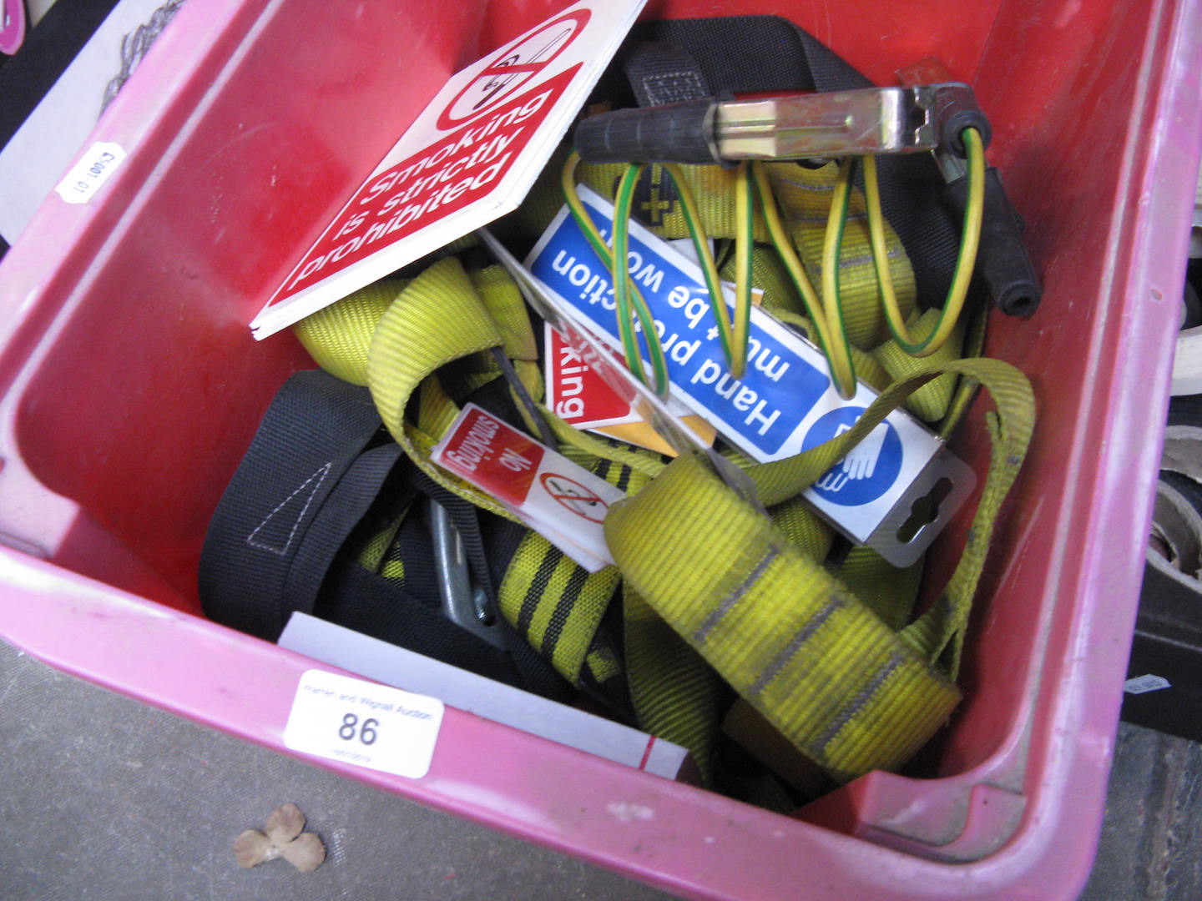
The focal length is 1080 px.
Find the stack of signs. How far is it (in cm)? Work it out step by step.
Position in the image: (765, 388)
Edge pixels: (548, 229), (945, 521)
Size in the image = √((945 - 548)² + (521 - 229)²) = 493 px
Real size ≈ 25.3 cm
Depth = focal length × real size / size in the image = 1080 × 25.3 / 493 = 55.4 cm
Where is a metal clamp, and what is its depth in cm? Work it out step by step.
Position in the image: (785, 125)
Edge pixels: (576, 139), (980, 114)
Size in the image = √((980 - 576)² + (139 - 114)²) = 405 px
Real size ≈ 17.8 cm
Depth = focal length × real size / size in the image = 1080 × 17.8 / 405 = 47.5 cm
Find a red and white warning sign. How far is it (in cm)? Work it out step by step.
Position in the image: (532, 483)
Edge pixels: (452, 425), (611, 557)
Size in the image = √((611 - 452)² + (557 - 425)²) = 207 px
Real size ≈ 10.4 cm
Depth = focal length × real size / size in the image = 1080 × 10.4 / 207 = 54.3 cm
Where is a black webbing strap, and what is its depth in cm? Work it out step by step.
Position in the image: (315, 526)
Edge pixels: (246, 453), (564, 698)
Size in the image = √((564 - 246)² + (698 - 453)²) = 401 px
Real size ≈ 20.3 cm
Depth = focal length × real size / size in the image = 1080 × 20.3 / 401 = 54.7 cm
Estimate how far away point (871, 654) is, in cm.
43.4
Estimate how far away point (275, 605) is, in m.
0.521
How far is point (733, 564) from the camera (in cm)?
45.1
